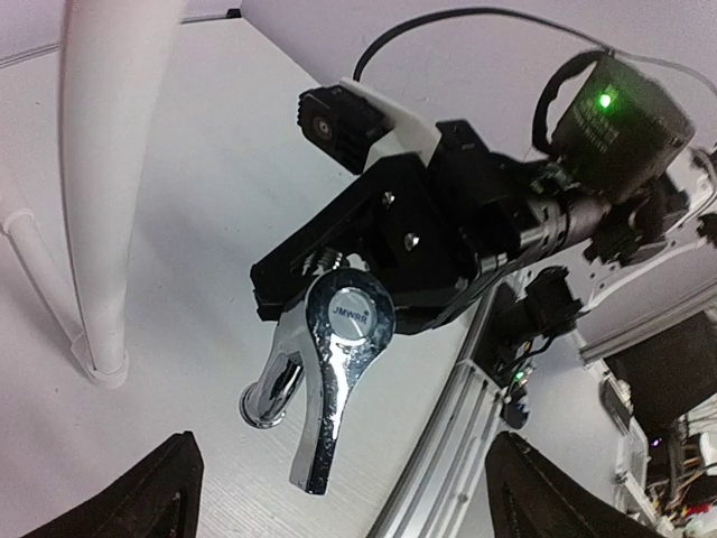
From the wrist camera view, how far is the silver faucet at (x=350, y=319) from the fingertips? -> The gap is 3.8 cm.
